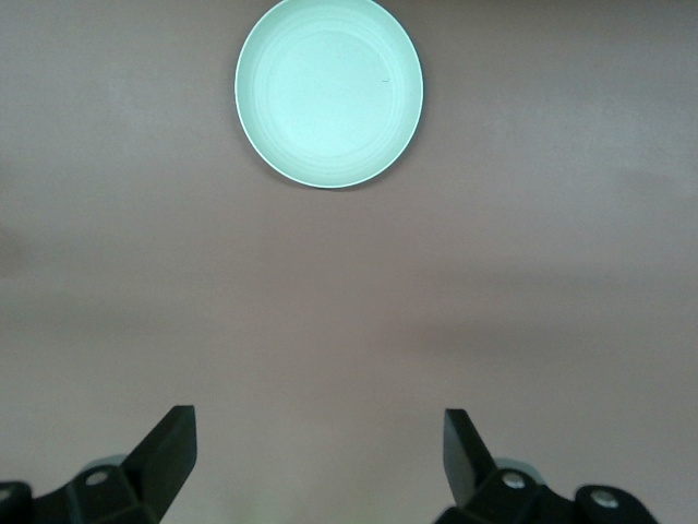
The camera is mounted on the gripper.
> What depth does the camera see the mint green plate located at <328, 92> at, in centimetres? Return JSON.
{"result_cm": 52.3}
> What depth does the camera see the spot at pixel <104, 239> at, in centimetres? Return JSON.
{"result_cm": 56.0}
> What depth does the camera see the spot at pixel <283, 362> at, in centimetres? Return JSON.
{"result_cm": 60.2}
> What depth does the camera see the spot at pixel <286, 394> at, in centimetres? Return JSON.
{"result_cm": 61.2}
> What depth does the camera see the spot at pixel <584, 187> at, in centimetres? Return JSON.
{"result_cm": 55.6}
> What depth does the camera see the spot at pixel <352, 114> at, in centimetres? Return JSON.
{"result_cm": 52.9}
